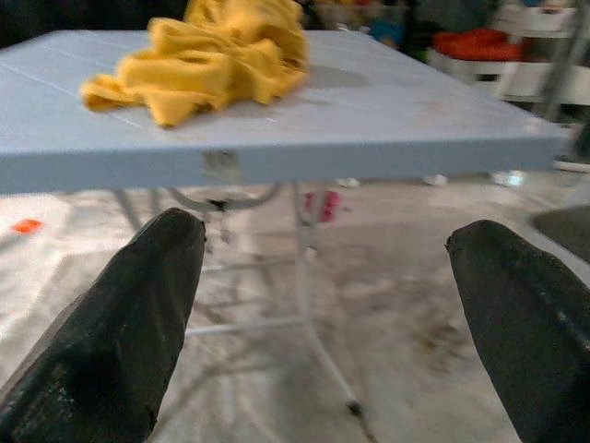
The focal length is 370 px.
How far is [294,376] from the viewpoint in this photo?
36.74 inches

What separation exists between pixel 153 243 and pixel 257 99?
0.333 m

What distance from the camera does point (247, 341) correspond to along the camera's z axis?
1014mm

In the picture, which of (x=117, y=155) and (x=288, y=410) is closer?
(x=117, y=155)

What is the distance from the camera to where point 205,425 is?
2.788 ft

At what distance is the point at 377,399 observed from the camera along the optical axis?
2.925ft

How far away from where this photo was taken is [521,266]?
0.240 ft

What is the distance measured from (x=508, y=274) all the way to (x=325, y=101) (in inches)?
13.95

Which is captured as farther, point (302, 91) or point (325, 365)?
point (325, 365)

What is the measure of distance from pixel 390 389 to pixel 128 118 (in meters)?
0.855

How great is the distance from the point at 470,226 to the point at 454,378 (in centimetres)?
99.1

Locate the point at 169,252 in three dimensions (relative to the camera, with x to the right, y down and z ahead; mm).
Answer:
(-27, 7, 80)

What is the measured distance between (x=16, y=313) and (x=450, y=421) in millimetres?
1218

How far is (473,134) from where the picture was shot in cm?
34.2

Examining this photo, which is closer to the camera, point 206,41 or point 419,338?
point 206,41

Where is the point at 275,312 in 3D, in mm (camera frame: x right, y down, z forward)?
(-56, 272, 1095)

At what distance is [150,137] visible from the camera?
1.006ft

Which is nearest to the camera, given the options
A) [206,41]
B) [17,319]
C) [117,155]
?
[117,155]

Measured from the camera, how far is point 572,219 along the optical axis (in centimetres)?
85.4

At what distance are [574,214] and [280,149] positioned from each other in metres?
0.875

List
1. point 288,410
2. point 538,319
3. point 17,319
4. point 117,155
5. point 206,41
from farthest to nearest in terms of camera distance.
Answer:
point 17,319 → point 288,410 → point 206,41 → point 117,155 → point 538,319

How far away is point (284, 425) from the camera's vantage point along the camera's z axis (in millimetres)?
847

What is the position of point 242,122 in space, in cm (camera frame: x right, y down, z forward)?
(-4.6, -8.8, 33.8)
